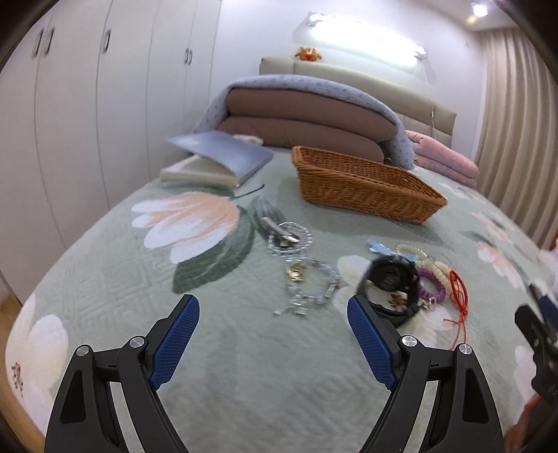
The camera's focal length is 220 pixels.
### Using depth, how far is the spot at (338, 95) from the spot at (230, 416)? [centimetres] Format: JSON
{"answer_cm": 83.0}

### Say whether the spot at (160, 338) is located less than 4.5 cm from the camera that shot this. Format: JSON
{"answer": false}

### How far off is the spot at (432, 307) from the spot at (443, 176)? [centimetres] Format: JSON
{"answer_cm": 137.0}

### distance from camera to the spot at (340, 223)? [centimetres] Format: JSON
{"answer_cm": 29.7}

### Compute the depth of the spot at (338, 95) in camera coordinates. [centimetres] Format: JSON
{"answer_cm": 60.5}

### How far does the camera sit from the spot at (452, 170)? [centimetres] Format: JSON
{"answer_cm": 106.0}

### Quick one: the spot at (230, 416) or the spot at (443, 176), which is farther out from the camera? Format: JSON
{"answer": "spot at (443, 176)"}

